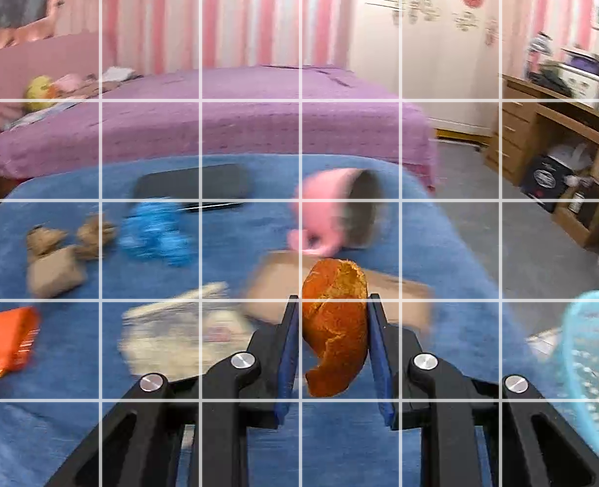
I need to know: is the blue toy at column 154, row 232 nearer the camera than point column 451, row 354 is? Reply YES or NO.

NO.

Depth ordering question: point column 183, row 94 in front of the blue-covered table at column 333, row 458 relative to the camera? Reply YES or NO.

NO.

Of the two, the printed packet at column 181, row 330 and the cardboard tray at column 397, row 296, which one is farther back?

The cardboard tray.

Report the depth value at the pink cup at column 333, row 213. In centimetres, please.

26.3 centimetres.

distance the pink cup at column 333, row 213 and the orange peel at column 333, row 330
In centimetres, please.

17.5 centimetres.

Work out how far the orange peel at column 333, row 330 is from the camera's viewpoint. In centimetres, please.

9.8 centimetres.

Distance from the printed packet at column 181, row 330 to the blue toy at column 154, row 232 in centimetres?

10.6 centimetres.

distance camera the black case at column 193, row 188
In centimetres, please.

36.1 centimetres.

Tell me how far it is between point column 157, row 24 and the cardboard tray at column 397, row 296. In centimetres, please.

314.0 centimetres.

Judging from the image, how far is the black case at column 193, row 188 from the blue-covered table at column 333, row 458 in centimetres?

32.6 centimetres.

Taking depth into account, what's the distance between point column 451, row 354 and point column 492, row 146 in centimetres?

230.3 centimetres.

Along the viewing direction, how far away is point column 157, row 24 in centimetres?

208.2 centimetres.

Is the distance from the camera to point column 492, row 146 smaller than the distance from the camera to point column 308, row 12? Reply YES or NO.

YES.

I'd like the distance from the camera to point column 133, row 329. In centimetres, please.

20.6 centimetres.

